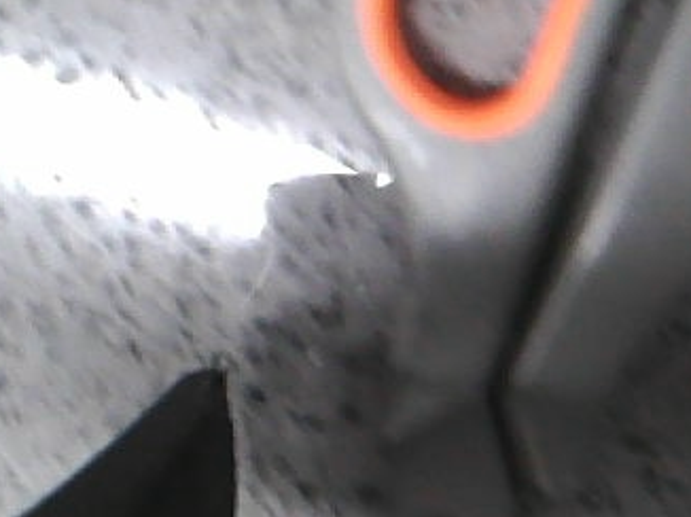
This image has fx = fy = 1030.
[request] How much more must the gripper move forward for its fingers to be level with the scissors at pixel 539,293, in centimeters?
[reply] Roughly 1.3 cm ahead of the tips.
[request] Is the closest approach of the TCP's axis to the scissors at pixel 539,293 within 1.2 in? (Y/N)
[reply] Y
